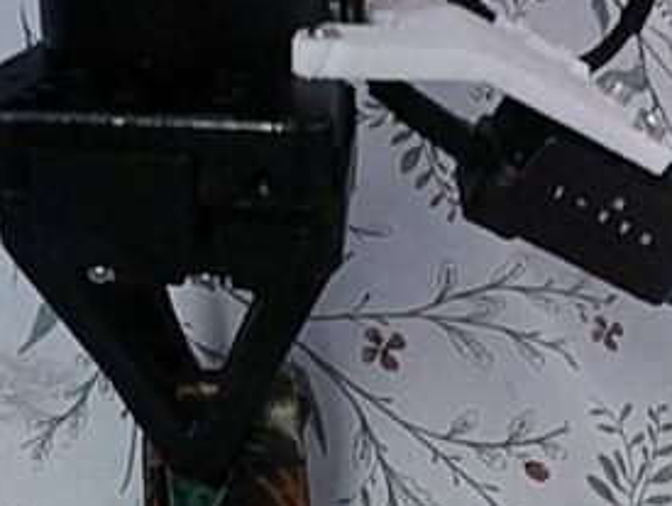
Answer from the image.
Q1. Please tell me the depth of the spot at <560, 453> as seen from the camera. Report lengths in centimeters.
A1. Around 23.5 cm

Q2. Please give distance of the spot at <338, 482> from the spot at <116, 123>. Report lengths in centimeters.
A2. Around 13.6 cm

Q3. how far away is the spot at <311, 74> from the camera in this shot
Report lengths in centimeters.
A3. Around 13.7 cm

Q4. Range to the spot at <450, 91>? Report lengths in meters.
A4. Around 0.310 m

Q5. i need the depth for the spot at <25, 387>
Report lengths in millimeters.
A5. Around 218 mm

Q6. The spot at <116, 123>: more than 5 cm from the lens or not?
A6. Yep

